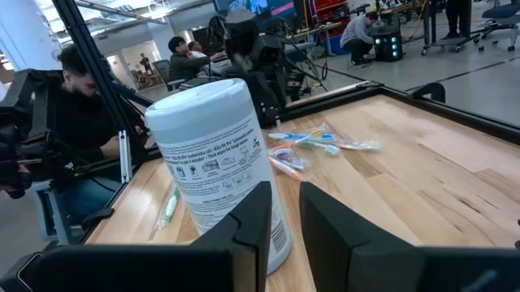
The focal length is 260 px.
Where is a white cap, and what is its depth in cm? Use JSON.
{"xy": [208, 101], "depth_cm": 22.6}
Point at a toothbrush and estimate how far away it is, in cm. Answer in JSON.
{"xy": [286, 169], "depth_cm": 50.4}
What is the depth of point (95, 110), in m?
1.271
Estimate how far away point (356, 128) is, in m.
0.596
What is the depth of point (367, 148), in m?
0.500
